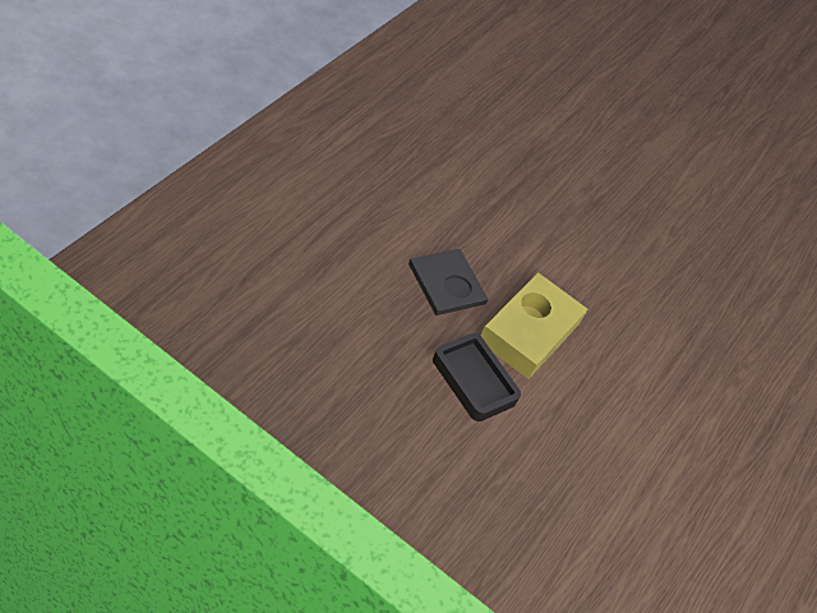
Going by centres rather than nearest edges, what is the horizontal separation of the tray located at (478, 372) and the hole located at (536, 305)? about 9.5 cm
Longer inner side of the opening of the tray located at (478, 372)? about 6.4 cm
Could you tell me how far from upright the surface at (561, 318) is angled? about 90°
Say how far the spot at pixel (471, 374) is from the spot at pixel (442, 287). about 9.5 cm
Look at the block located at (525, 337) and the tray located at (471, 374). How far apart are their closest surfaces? about 0.5 cm
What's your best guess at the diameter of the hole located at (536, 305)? about 2.9 cm
